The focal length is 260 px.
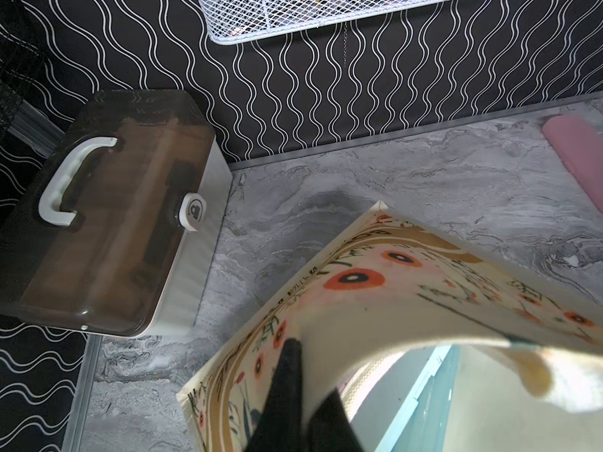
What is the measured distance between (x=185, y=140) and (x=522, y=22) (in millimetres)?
600

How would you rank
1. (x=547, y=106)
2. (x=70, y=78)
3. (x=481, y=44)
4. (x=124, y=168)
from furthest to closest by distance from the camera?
(x=547, y=106) > (x=481, y=44) > (x=70, y=78) > (x=124, y=168)

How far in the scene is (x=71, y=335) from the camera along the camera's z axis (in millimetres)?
487

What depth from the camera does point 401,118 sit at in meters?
0.567

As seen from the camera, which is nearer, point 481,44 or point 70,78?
point 70,78

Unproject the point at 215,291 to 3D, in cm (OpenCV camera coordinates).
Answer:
(-15.6, 11.0, 47.6)

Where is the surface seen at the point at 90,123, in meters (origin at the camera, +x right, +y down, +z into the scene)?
(-0.317, -0.145, 0.386)

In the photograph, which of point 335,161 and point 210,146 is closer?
point 210,146

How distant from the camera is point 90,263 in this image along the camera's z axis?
0.291 meters

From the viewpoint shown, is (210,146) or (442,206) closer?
(210,146)

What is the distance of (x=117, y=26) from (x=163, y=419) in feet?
1.807

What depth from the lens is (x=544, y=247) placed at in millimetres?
437

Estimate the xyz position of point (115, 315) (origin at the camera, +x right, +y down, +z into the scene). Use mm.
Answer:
(-204, 91, 291)

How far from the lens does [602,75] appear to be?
53.0 centimetres

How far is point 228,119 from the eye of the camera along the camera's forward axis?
1.703 ft

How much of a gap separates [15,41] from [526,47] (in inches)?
32.28

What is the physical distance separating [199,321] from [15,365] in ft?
0.837

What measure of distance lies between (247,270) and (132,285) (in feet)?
0.665

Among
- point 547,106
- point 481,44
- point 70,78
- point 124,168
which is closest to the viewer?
point 124,168

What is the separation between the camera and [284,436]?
0.206ft

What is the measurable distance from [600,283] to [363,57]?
1.707ft

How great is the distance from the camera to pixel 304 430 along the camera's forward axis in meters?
0.064

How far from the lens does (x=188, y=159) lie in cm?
39.2
